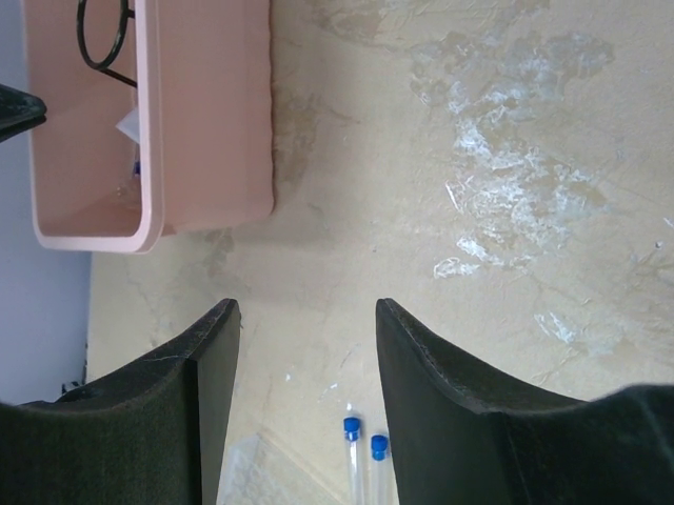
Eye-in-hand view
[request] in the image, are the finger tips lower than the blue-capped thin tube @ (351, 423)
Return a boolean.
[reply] False
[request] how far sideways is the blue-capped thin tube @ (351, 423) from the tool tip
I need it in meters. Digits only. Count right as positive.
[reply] +0.034
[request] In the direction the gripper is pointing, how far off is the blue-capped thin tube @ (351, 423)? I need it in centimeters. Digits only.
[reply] 4.9
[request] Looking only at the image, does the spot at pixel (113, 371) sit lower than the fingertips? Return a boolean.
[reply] True
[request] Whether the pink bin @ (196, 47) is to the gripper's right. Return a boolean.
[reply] False
